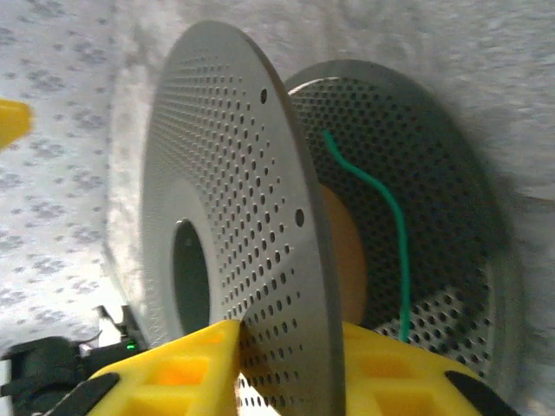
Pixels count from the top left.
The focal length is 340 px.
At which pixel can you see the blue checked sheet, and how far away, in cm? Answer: No blue checked sheet in view.
